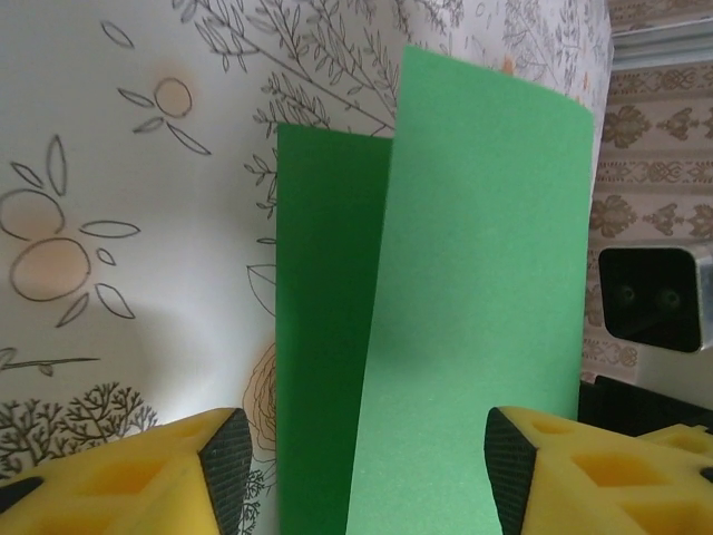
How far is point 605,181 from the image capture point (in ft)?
2.216

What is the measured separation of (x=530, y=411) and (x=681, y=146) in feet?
2.381

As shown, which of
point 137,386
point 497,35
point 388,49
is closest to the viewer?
point 137,386

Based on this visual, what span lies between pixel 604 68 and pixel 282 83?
1.985ft

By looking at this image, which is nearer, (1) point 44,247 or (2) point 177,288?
(1) point 44,247

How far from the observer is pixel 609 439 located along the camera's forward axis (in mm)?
72

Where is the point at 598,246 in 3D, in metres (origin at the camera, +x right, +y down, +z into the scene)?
(0.371, -0.033, 0.671)

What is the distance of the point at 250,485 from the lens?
127 millimetres

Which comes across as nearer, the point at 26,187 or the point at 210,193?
the point at 26,187

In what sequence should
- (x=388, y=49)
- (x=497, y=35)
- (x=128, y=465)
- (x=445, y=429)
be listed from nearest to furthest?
(x=128, y=465) → (x=445, y=429) → (x=388, y=49) → (x=497, y=35)

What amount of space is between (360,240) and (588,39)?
462 millimetres

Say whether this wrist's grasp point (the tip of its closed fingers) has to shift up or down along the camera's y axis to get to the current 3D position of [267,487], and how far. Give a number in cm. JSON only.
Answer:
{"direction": "down", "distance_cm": 3.3}

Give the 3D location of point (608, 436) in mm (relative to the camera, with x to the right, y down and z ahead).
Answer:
(43, 29, 74)

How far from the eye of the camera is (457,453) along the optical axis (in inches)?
4.94

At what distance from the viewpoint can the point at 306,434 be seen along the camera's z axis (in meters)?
0.139

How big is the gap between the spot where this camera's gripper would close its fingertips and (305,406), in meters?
0.049

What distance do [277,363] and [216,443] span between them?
5.4 cm

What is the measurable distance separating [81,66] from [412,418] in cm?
10.8

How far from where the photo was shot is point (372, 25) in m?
0.146

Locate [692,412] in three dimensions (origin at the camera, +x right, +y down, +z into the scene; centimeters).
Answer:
(12.1, 5.3, 15.6)

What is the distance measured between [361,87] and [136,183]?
0.085 meters

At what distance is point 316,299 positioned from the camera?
0.135 m

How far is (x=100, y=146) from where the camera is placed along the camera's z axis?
0.082m

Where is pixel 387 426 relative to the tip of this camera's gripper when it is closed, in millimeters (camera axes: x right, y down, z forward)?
(5, 7, 21)

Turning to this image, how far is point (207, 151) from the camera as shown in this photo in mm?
101

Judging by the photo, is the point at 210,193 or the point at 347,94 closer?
the point at 210,193

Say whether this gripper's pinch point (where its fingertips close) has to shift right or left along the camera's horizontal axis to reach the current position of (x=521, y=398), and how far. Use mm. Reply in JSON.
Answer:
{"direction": "right", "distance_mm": 49}
